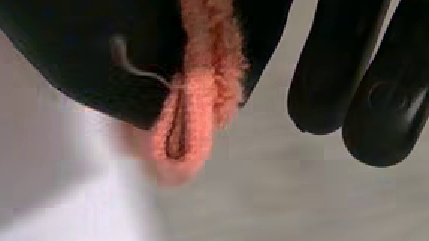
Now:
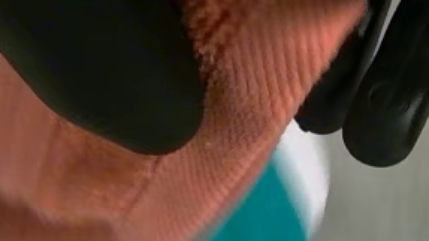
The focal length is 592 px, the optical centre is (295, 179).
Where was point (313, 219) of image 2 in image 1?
out of view
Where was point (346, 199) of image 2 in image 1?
out of view
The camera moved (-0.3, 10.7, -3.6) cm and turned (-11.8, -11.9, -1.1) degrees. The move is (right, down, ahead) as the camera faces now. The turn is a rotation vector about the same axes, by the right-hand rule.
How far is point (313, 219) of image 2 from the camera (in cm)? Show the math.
In image 1: out of view, so can't triangulate
Depth ≈ 61.0 cm
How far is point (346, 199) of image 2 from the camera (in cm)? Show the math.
In image 1: out of view, so can't triangulate
Depth ≈ 66.8 cm
